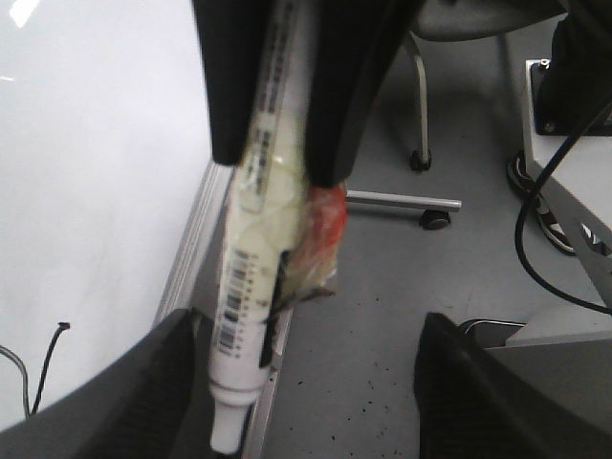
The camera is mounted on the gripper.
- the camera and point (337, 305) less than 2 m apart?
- Yes
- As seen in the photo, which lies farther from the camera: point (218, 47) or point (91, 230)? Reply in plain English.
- I think point (91, 230).
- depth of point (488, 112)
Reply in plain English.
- Roughly 1.329 m.
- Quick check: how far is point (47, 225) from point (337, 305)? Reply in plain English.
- Around 0.934 m, point to point.
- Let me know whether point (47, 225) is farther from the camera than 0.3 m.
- No
